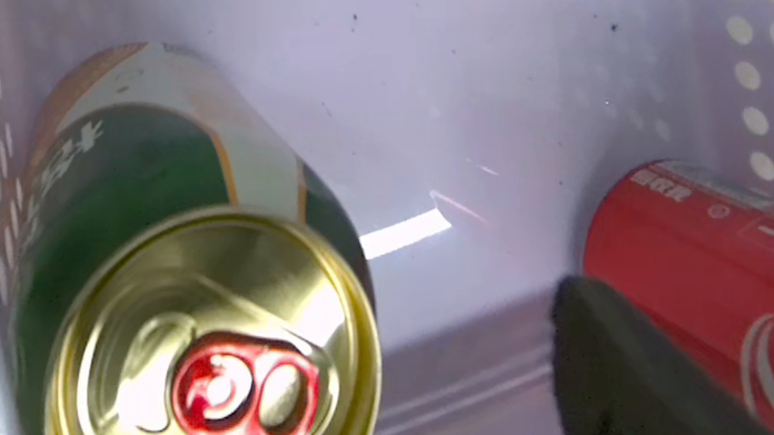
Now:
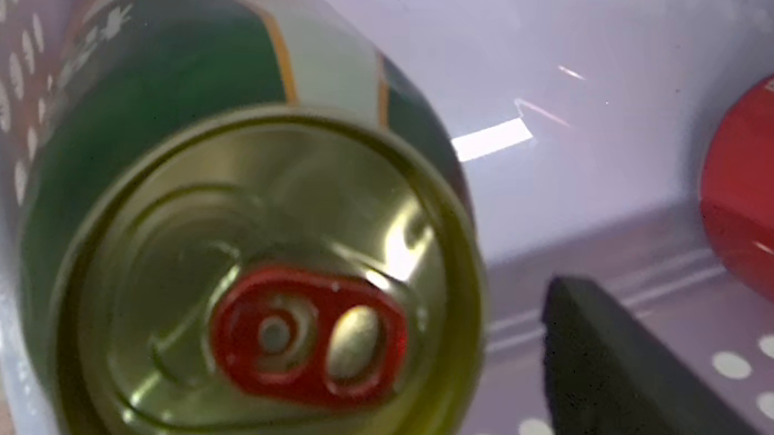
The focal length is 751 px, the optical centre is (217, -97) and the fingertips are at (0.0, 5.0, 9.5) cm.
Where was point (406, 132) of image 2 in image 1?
[320, 226]
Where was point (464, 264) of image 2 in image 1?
[365, 329]
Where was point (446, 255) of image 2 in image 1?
[351, 322]
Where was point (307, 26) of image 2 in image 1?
[243, 140]
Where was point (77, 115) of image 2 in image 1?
[62, 218]
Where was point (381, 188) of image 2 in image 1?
[300, 269]
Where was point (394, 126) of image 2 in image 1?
[310, 221]
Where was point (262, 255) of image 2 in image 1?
[209, 326]
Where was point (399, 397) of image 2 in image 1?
out of view
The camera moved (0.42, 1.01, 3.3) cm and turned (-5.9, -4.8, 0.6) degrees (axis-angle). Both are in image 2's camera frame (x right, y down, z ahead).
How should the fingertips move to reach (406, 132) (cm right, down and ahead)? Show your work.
Match in image 1: (320, 226)
Lens distortion: small
Corrected for the turn = (320, 226) rotated by (5.9, 4.8, -0.6) degrees = (383, 141)
Parallax in x = 383 - 406 = -23 px
Pixels from centre = 383 - 217 = 166 px
Depth = (focal length × move right - pixels from centre × move ahead) / parallax = (751 × 0.42 - 166 × 3.3) / (-23) = (315.42 - 547.8) / (-23) = -232.38 / (-23) = 10.1 cm
Right of the camera ≈ 2.5 cm
Down from the camera ≈ 2.9 cm
Offset = (right, down, depth) - fingertips = (2.5, 2.9, 10.1) - (0.0, 5.0, 9.5) = (2.5, -2.1, 0.6) cm
Between the fingers? maybe
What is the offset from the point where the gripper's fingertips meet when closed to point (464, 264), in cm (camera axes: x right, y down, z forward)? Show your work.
Match in image 1: (365, 329)
Lens distortion: small
Corrected for the turn = (365, 329) rotated by (5.9, 4.8, -0.6) degrees = (426, 237)
Parallax in x = 426 - 464 = -38 px
Pixels from centre = 426 - 217 = 209 px
Depth = (focal length × move right - pixels from centre × move ahead) / parallax = (751 × 0.42 - 209 × 3.3) / (-38) = (315.42 - 689.7) / (-38) = -374.28 / (-38) = 9.8 cm
Right of the camera ≈ 3.3 cm
Down from the camera ≈ 4.4 cm
Offset = (right, down, depth) - fingertips = (3.3, 4.4, 9.8) - (0.0, 5.0, 9.5) = (3.3, -0.6, 0.3) cm
Between the fingers? maybe
